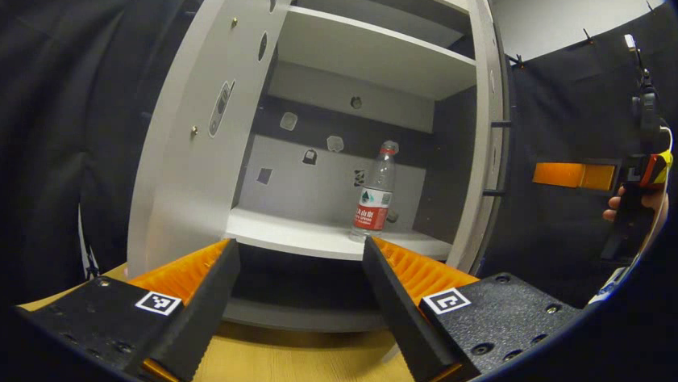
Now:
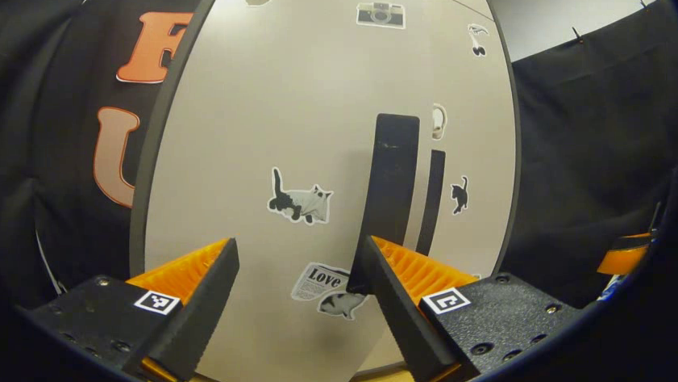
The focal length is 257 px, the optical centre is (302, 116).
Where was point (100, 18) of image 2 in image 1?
[151, 13]
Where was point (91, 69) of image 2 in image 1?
[144, 57]
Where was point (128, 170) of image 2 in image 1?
hidden
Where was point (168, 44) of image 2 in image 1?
hidden
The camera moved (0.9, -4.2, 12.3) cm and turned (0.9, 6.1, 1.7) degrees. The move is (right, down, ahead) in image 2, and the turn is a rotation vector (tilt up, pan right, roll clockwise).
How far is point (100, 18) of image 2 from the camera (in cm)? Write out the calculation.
Match in image 1: (151, 13)
Lens distortion: too large to triangulate
Estimated depth ≈ 64.5 cm
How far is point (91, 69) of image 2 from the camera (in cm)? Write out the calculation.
Match in image 1: (144, 57)
Lens distortion: too large to triangulate
Estimated depth ≈ 60.7 cm
